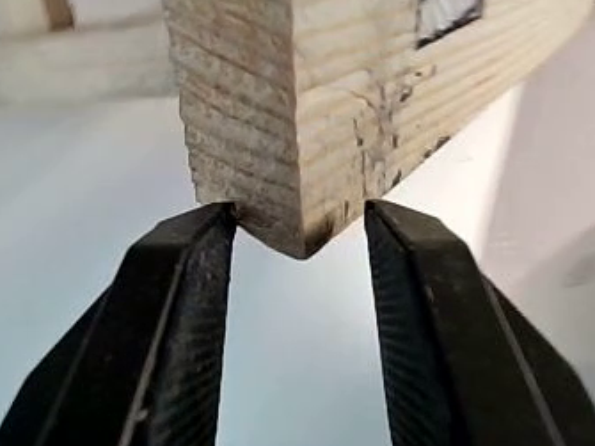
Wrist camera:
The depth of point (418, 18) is 10.0 cm.
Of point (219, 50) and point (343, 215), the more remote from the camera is point (343, 215).
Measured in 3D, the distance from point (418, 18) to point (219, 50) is 4.1 cm.
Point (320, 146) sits 9.1 cm from the camera.
